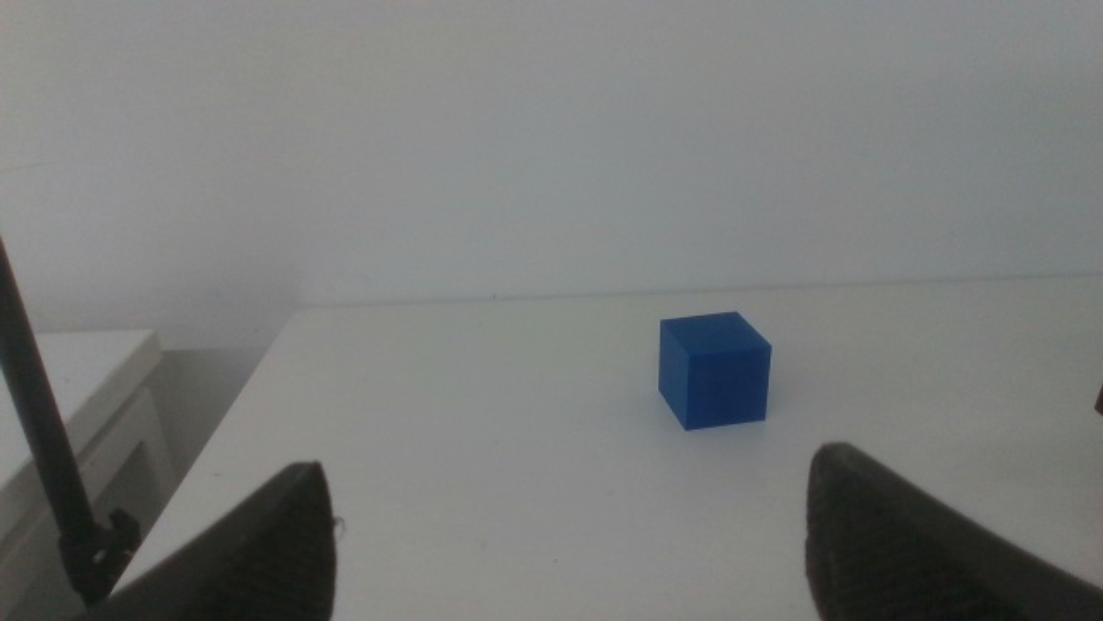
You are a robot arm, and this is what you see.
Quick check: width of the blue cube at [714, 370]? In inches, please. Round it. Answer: 3
